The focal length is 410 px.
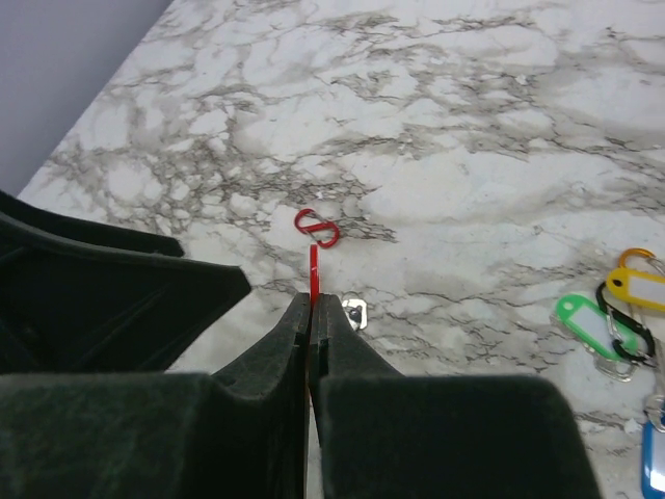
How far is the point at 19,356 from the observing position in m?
0.117

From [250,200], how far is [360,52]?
0.678 feet

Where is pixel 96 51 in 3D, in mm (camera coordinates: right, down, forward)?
(-377, -316, 639)

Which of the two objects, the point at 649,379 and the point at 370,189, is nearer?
the point at 649,379

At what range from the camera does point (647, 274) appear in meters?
0.245

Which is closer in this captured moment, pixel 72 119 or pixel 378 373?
pixel 378 373

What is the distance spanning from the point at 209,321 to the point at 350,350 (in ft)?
0.318

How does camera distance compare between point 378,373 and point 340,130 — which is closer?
point 378,373

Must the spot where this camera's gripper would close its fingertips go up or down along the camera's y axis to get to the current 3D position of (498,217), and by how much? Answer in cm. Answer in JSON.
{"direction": "up", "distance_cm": 4.4}

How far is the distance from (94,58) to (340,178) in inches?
20.51

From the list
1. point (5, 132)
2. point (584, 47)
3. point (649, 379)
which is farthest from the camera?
point (5, 132)

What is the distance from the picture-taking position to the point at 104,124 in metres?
0.574

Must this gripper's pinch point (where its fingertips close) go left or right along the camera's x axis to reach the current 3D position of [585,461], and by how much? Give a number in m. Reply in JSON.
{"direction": "right", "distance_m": 0.026}

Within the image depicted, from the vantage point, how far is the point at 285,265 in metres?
0.357

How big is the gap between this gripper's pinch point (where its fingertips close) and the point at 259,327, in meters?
0.202

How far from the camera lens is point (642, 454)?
0.219 meters

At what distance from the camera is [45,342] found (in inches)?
5.16

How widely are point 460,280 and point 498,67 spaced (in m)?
0.213

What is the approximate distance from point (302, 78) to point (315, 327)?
419mm

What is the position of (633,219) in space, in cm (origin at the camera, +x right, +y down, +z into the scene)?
(20.2, -2.1, 27.3)

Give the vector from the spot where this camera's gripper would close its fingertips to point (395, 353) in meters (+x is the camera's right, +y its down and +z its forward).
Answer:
(0.050, 0.054, 0.141)

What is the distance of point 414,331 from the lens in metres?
0.293

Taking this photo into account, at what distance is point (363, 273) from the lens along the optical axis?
0.327 meters

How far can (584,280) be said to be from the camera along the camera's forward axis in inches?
10.54

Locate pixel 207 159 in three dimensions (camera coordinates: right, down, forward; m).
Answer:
(-0.143, -0.103, 0.459)

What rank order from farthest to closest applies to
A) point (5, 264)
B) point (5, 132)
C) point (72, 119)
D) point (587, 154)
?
point (72, 119) > point (5, 132) > point (587, 154) > point (5, 264)

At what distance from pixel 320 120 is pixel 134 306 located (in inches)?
12.63
